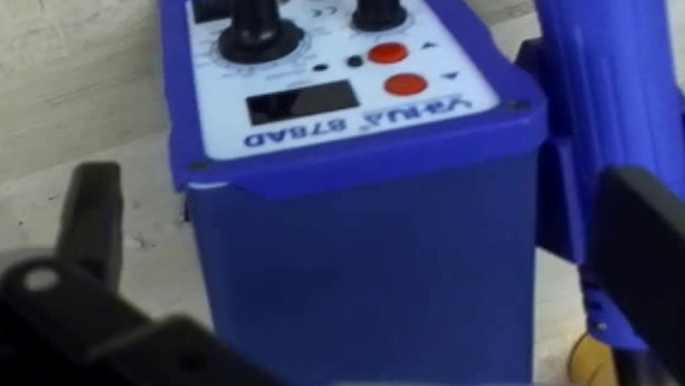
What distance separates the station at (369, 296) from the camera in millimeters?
257 mm
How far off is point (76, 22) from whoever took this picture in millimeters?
333 mm
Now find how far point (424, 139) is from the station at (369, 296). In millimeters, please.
52 mm
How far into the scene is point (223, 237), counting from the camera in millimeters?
234 mm
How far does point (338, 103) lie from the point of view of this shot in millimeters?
252 mm
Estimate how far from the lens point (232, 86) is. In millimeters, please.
265 mm
